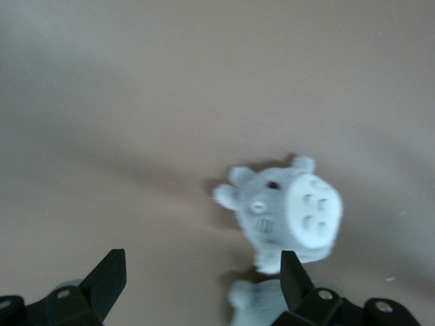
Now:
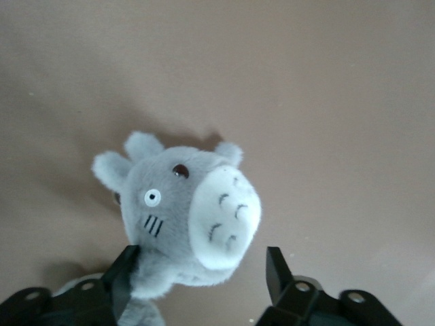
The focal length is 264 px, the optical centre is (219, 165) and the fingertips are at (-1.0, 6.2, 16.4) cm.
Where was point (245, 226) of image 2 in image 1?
[330, 214]
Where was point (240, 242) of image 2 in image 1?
[329, 225]
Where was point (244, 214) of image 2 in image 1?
[327, 206]
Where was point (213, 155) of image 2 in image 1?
[291, 169]
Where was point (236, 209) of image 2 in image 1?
[320, 203]
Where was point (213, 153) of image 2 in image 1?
[290, 168]
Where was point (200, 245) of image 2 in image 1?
[300, 232]
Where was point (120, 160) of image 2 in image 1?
[230, 188]
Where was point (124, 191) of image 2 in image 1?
[239, 208]
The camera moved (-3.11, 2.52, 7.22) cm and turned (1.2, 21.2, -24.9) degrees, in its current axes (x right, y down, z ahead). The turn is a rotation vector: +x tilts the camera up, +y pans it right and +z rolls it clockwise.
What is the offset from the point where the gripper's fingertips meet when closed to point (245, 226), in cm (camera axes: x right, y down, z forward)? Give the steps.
In image 1: (330, 214)
Lens distortion: small
With the camera's turn undone = (330, 214) rotated by (-1.2, -21.2, 24.9) degrees = (200, 236)
Shift in x = 200 - 245 = -45 px
Pixels from centre = 200 - 219 = -19 px
Depth = (focal length * move right - pixels from centre * move ahead) / shift = (264 * (-3.11) - (-19) * 7.22) / (-45) = (-821.04 - (-137.18)) / (-45) = -683.86 / (-45) = 15.2 cm
Right of the camera = (x - centre x) * depth / focal length = (245 - 219) * 15.2 / 264 = 1.5 cm
Down from the camera = (y - centre y) * depth / focal length = (226 - 165) * 15.2 / 264 = 3.5 cm
From the fingertips = (right, down, depth) - fingertips = (1.5, 3.5, 15.2) - (-1.0, 6.2, 16.4) = (2.5, -2.7, -1.2) cm
If I closed now, would that point be between the fingertips? no
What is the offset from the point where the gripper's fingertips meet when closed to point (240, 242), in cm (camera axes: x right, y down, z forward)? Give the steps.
In image 1: (329, 225)
Lens distortion: small
With the camera's turn undone = (329, 225) rotated by (-1.2, -21.2, 24.9) degrees = (195, 245)
Shift in x = 195 - 240 = -45 px
Pixels from centre = 195 - 219 = -24 px
Depth = (focal length * move right - pixels from centre * move ahead) / shift = (264 * (-3.11) - (-24) * 7.22) / (-45) = (-821.04 - (-173.28)) / (-45) = -647.76 / (-45) = 14.4 cm
Right of the camera = (x - centre x) * depth / focal length = (240 - 219) * 14.4 / 264 = 1.1 cm
Down from the camera = (y - centre y) * depth / focal length = (242 - 165) * 14.4 / 264 = 4.2 cm
From the fingertips = (right, down, depth) - fingertips = (1.1, 4.2, 14.4) - (-1.0, 6.2, 16.4) = (2.1, -2.0, -2.0) cm
If I closed now, would that point be between the fingertips? no
